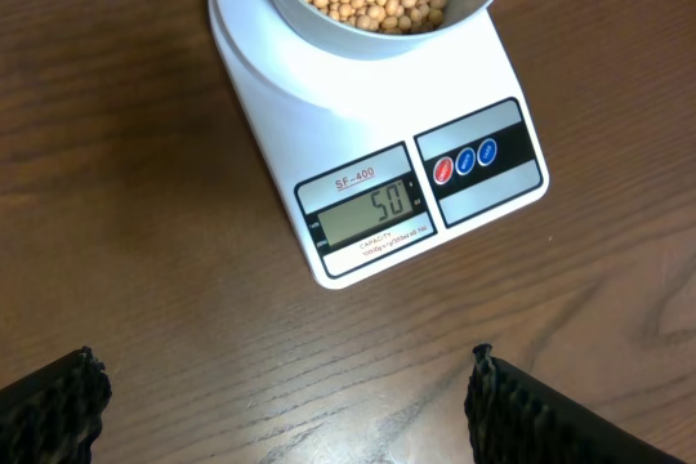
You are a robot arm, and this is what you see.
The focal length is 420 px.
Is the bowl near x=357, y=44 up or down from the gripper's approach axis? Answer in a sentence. Move up.
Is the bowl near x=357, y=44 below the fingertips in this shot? No.
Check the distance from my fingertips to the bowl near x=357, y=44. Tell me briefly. approx 13.9 cm
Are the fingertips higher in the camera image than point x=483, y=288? No.
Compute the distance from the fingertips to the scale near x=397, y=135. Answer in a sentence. The scale near x=397, y=135 is 17.0 cm away.
